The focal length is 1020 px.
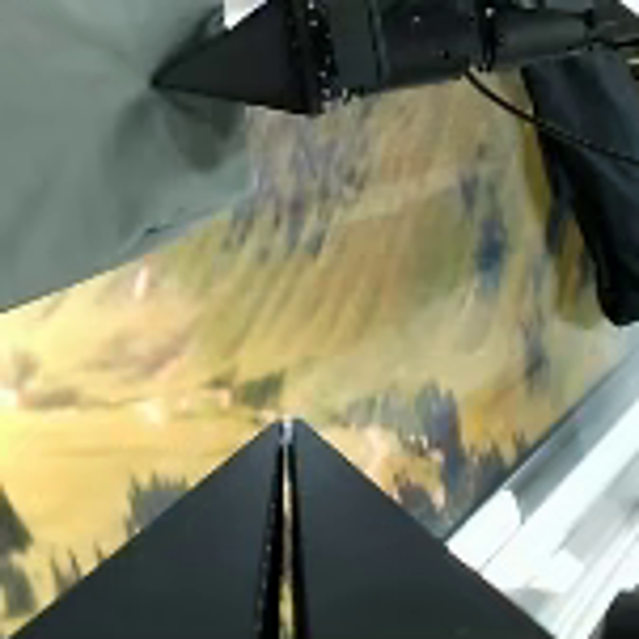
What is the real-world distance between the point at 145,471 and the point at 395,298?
0.762ft

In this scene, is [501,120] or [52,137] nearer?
[52,137]

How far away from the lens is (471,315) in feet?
2.361

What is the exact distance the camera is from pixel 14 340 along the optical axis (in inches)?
16.65

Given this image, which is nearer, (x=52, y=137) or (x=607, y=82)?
(x=52, y=137)

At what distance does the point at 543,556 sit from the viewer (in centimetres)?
77.4

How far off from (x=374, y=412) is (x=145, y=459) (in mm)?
185

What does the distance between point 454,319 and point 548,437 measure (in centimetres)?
15.9

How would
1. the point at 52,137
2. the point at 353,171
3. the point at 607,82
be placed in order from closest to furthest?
the point at 52,137
the point at 353,171
the point at 607,82

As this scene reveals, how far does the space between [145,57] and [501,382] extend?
0.379 meters

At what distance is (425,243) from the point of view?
0.681 metres

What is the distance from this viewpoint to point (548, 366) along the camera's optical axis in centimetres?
80.6

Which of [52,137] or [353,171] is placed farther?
[353,171]

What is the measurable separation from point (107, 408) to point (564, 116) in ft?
1.697

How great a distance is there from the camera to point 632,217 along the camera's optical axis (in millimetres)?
863

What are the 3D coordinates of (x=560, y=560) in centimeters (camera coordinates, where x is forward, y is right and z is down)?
(79.6, 18.6, 18.7)

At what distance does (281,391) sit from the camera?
555 millimetres

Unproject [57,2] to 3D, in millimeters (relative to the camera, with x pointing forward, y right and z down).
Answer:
(450, -118, -143)

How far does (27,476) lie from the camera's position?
16.65 inches

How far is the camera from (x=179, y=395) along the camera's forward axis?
495mm

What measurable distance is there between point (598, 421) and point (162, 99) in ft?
1.731

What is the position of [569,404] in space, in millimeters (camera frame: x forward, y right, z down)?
(832, 202, 69)

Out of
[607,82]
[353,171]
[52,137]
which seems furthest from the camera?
[607,82]
